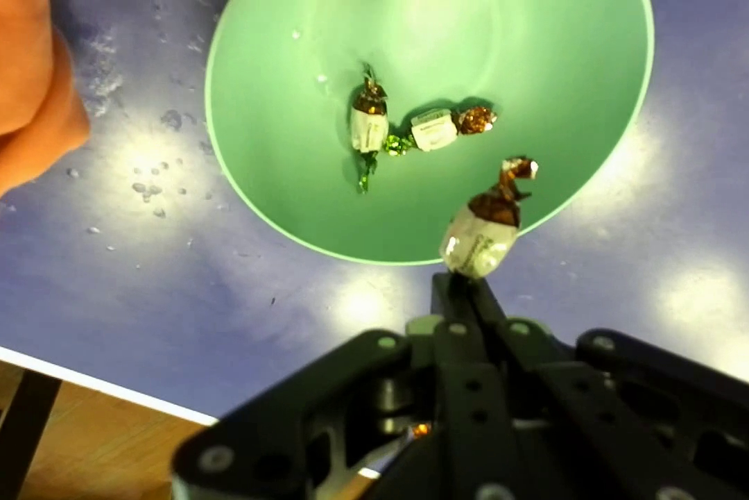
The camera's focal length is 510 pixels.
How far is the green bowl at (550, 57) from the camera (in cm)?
20.9
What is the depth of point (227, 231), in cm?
33.2
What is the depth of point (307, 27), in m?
0.229
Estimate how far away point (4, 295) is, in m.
0.372
